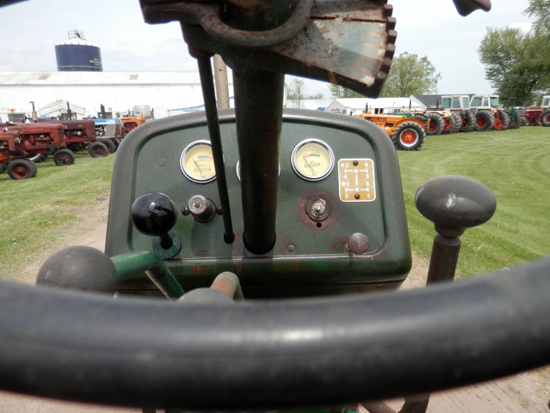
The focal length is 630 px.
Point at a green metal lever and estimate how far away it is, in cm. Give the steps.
Position in the image: (150, 269)
Opposite edges: (111, 256), (184, 292)
Size in the image = √((184 − 111)² + (292 − 256)²) = 81 px
Real size ≈ 9.3 cm
Distance from the camera = focal length × real size / size in the image = 630 × 9.3 / 81 = 72.3 cm
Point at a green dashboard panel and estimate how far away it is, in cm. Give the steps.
Position in the image: (297, 232)
Opposite edges: (112, 190), (405, 226)
Size in the image = √((405 − 112)² + (226 − 190)²) = 295 px
Real size ≈ 38.9 cm
Distance from the camera = focal length × real size / size in the image = 630 × 38.9 / 295 = 83.1 cm
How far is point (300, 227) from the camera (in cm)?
83.2
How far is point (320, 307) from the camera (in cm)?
64.9
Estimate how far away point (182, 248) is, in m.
0.83
